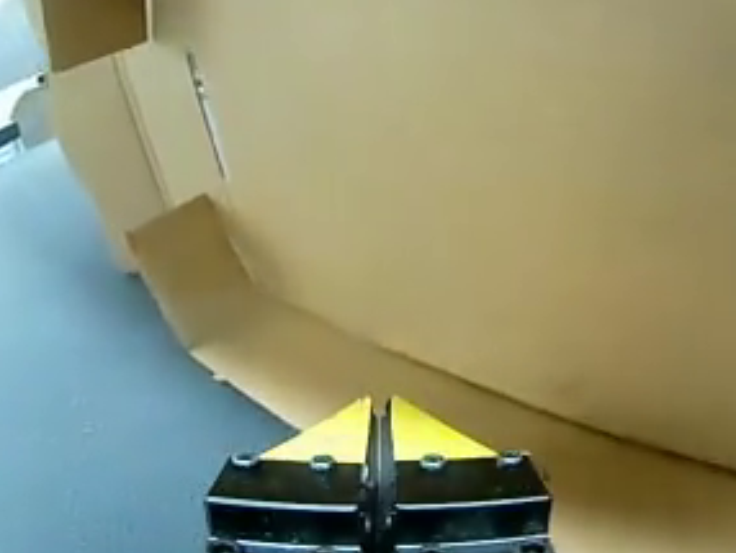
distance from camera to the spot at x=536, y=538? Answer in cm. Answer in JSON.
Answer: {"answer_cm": 7.4}
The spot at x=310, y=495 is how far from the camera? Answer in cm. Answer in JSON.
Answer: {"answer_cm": 8.0}
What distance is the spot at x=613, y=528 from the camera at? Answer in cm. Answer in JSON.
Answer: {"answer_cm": 8.8}
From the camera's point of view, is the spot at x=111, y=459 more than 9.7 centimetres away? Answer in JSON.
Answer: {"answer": true}
